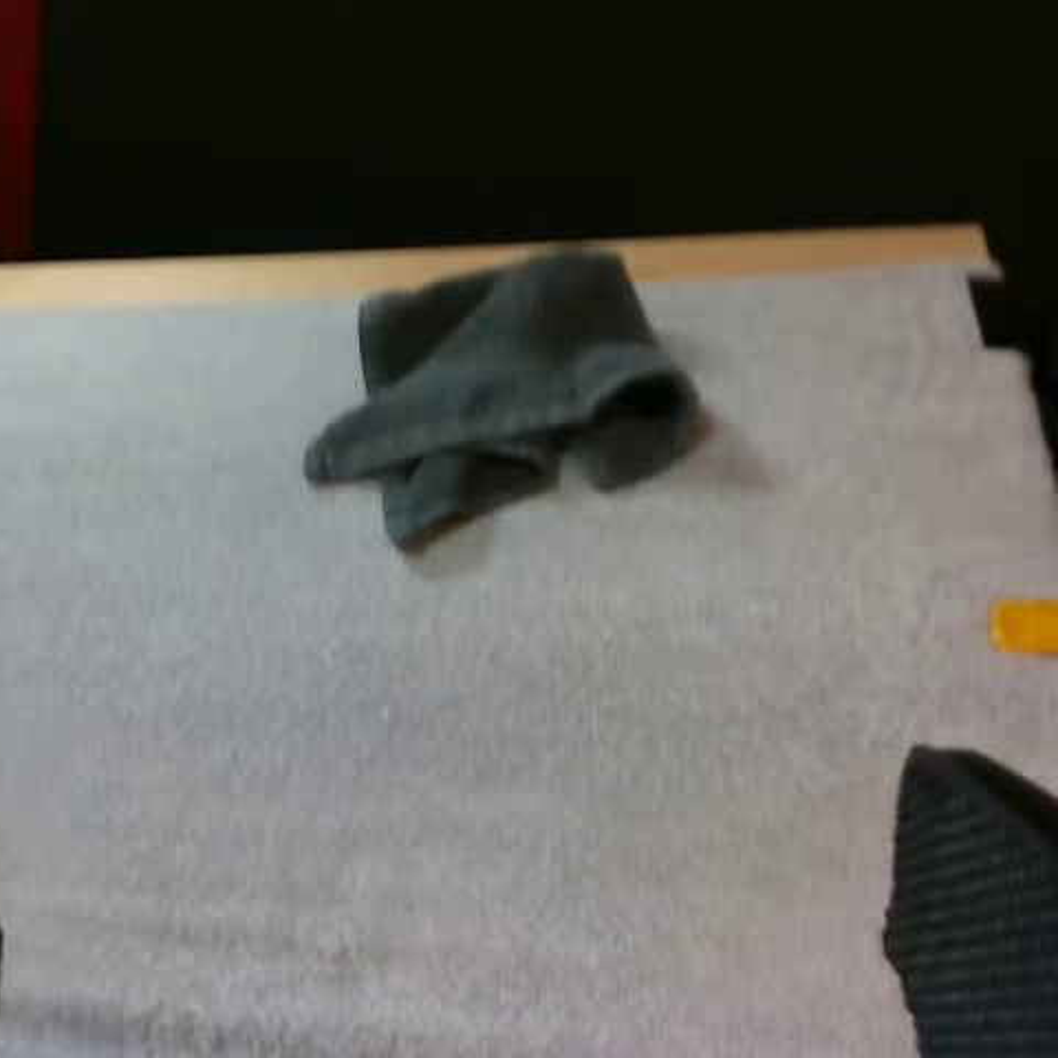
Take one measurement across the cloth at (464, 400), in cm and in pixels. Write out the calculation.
True size ≈ 18.3 cm
Edges: (311, 445), (654, 346)
Size in pixels = √((654 - 311)² + (445 - 346)²) = 357 px
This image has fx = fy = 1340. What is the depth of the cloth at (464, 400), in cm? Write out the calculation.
Distance from the camera = focal length · true size / size in pixels = 1340 · 18.3 / 357 = 68.7 cm
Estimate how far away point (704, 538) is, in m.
0.614
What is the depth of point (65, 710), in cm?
59.7
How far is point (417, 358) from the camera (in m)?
0.740
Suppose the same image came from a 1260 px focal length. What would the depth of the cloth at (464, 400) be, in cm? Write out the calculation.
Distance from the camera = focal length · true size / size in pixels = 1260 · 18.3 / 357 = 64.6 cm
